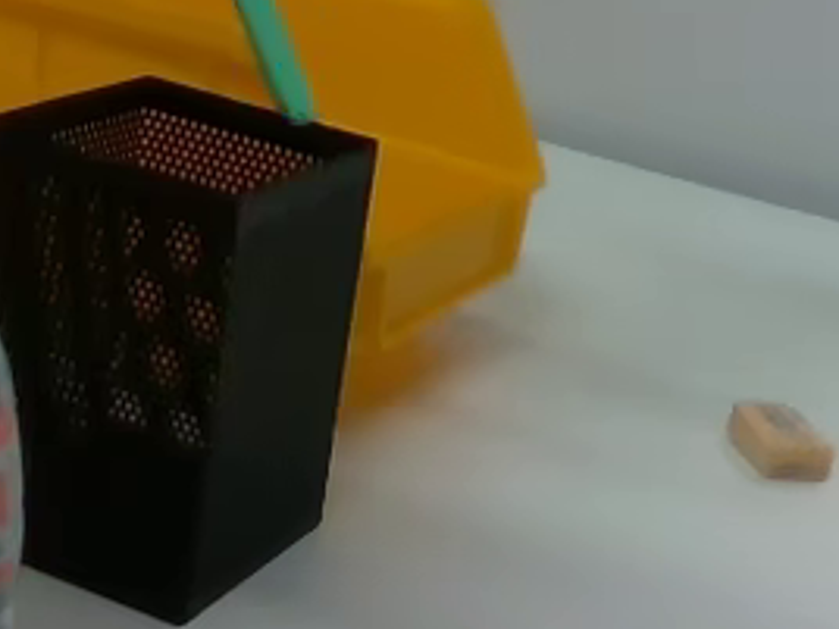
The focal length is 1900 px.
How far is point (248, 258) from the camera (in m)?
0.432
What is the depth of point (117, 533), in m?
0.455
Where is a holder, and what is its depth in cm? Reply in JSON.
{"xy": [180, 336], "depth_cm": 43.7}
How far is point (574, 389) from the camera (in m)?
0.641
